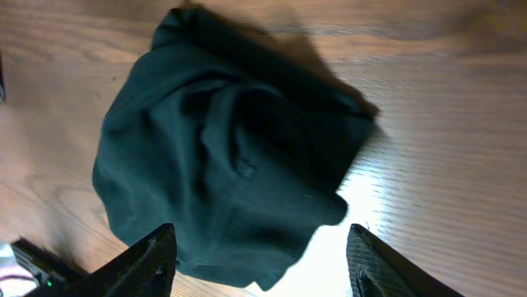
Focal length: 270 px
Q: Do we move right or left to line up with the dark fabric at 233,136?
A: To bring the tool in line with the dark fabric at 233,136, nudge it left.
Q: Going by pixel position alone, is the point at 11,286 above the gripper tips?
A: No.
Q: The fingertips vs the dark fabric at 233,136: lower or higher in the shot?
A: In the shot, the fingertips appear lower than the dark fabric at 233,136.
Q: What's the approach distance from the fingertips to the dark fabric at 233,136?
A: Along the gripper's pointing direction, the dark fabric at 233,136 lies ahead of the fingertips by 2.9 in.
